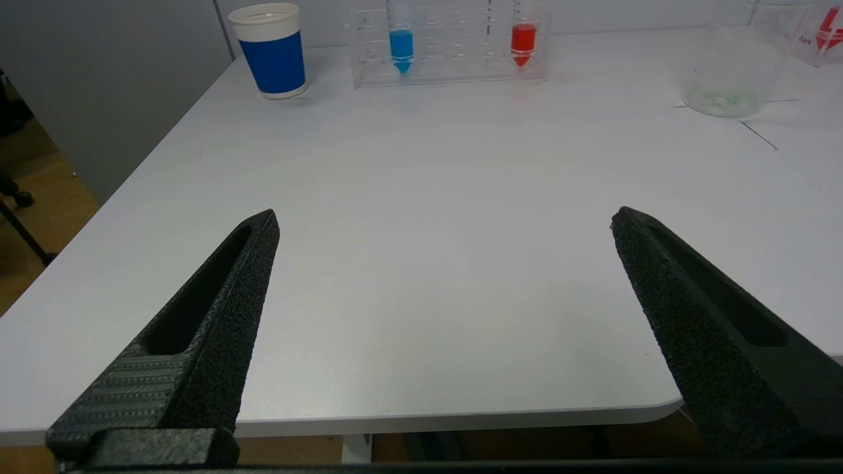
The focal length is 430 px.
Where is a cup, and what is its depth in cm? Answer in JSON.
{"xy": [267, 30], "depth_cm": 46.0}
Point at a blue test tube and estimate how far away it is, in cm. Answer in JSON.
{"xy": [396, 35], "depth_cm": 51.3}
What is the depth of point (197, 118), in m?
0.493
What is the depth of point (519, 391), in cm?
22.2
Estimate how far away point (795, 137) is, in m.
0.392
